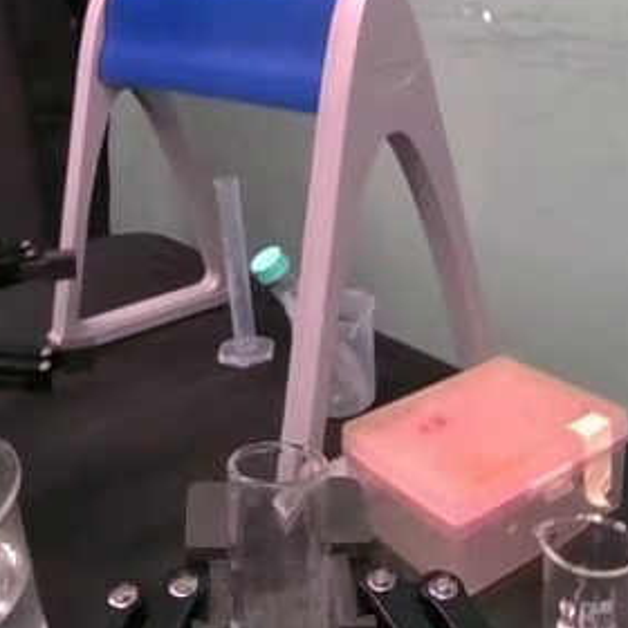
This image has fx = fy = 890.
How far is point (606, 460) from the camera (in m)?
0.425
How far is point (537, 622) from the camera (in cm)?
37.7
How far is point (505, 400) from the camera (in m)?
0.450
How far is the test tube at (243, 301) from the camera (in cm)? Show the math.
Real size ≈ 11.6 cm
Endpoints: (241, 206), (245, 366)
Size in the image = √((245 - 241)² + (366 - 206)²) = 160 px
Depth = focal length · real size / size in the image = 890 · 11.6 / 160 = 64.5 cm
